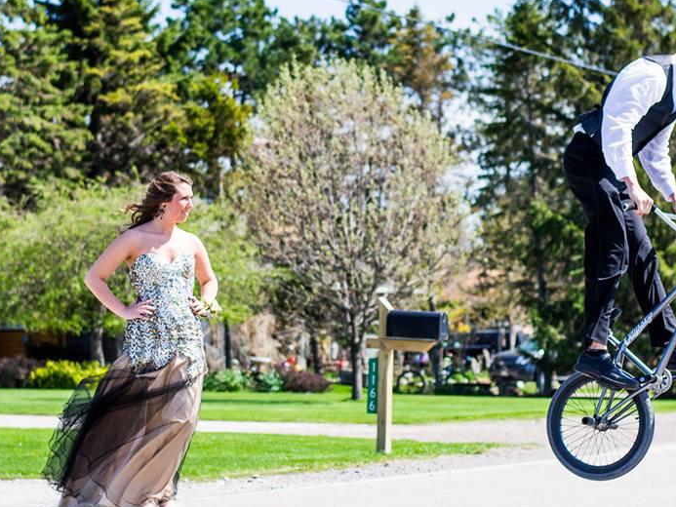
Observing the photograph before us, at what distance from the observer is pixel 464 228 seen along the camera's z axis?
4100 centimetres

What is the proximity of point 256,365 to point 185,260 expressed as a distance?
4314cm

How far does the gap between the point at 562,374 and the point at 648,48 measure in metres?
11.2

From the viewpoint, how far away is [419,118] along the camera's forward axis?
37.7m

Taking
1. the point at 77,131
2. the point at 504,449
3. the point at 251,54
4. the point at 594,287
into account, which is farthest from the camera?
the point at 251,54

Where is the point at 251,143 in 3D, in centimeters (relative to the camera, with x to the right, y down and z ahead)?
(-262, -331, 4019)

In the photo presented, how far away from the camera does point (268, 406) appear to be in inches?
1183

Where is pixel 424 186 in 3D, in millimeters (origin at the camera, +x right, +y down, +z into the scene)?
(2438, -1877, 37204)

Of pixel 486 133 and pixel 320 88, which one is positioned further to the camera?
pixel 486 133

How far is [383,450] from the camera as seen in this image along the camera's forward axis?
14.1m

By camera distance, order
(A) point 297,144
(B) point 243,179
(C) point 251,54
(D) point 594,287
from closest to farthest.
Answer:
(D) point 594,287 < (A) point 297,144 < (B) point 243,179 < (C) point 251,54

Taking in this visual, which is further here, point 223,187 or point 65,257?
point 223,187

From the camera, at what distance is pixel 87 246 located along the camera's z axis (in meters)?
40.3

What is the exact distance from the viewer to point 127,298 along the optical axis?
37.2 meters

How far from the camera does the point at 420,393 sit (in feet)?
137

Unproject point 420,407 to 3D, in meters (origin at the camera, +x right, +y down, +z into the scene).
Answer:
(1.88, 3.48, 29.95)

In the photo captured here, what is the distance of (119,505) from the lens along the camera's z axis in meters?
8.03

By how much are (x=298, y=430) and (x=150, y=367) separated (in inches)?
461

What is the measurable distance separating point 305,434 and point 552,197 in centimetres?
3750

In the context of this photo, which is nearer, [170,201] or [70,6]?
[170,201]

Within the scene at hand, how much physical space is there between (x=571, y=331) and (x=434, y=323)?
29230 mm

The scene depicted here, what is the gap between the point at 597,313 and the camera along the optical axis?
26.3ft

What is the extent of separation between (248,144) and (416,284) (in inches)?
272
